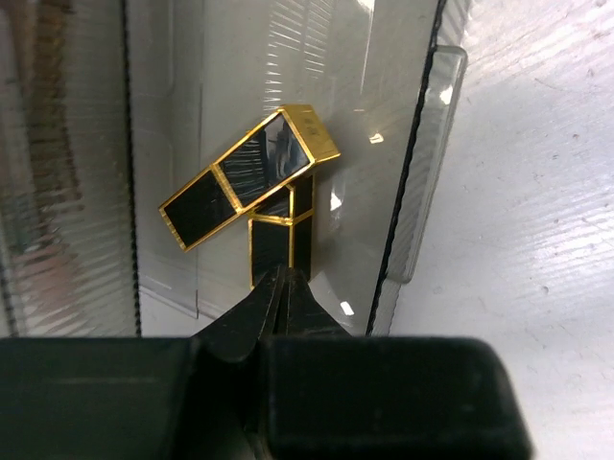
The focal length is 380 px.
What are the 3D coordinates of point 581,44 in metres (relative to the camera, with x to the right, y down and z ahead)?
(0.092, -0.062, 0.122)

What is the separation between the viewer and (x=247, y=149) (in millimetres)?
141

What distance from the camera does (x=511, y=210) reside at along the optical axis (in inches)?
5.73

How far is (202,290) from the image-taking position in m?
0.240

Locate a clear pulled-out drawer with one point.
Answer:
[422,173]

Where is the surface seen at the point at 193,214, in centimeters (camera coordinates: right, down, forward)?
(-4.6, -0.8, 16.3)

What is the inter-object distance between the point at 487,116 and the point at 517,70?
0.057ft

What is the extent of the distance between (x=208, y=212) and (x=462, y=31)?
0.120 meters

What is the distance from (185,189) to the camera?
16.1 cm

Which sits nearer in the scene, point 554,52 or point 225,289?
point 554,52

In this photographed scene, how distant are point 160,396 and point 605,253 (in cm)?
16.1

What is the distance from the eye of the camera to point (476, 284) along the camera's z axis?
6.28 inches

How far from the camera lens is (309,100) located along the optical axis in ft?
0.561

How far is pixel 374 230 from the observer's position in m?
0.175

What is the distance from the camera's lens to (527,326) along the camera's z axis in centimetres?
15.5

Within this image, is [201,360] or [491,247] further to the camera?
[491,247]

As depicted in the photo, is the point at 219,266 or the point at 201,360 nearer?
the point at 201,360
